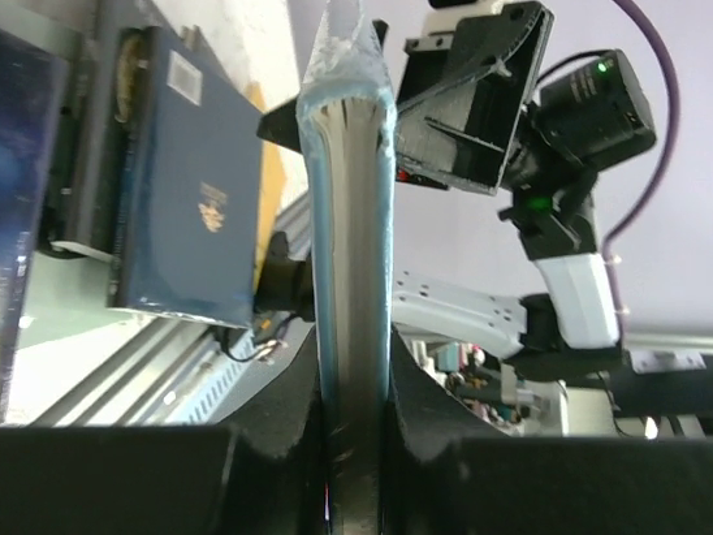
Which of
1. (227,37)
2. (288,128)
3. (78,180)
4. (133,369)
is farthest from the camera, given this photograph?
(227,37)

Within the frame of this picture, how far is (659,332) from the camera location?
843 millimetres

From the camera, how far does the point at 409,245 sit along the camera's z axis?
2.932 feet

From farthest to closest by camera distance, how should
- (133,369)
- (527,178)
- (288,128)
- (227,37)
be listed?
(227,37) > (133,369) > (527,178) > (288,128)

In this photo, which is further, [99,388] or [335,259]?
[99,388]

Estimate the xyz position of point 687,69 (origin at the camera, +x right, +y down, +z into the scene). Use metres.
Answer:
(0.444, -0.265, 0.666)

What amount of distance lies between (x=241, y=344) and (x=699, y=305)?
2.350 ft

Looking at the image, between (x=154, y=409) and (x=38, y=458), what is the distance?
0.477 m

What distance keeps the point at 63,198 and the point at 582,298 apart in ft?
1.418

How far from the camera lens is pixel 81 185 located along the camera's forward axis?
32.7 centimetres

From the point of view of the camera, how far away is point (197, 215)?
409 mm

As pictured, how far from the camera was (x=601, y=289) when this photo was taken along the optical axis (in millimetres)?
462

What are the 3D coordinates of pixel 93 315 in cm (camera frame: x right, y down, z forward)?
(-19.5, 3.6, 37.6)

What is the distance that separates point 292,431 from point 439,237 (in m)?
0.824

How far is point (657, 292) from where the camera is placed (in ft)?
2.676

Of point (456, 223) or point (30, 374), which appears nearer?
point (30, 374)

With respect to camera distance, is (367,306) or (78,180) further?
(78,180)

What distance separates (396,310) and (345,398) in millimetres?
484

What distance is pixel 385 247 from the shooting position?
0.074 metres

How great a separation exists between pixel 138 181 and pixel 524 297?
17.08 inches

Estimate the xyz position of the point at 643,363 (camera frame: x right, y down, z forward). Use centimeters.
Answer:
(54.2, 18.2, 95.4)

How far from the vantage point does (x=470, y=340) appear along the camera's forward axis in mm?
582

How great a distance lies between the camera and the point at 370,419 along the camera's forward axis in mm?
86
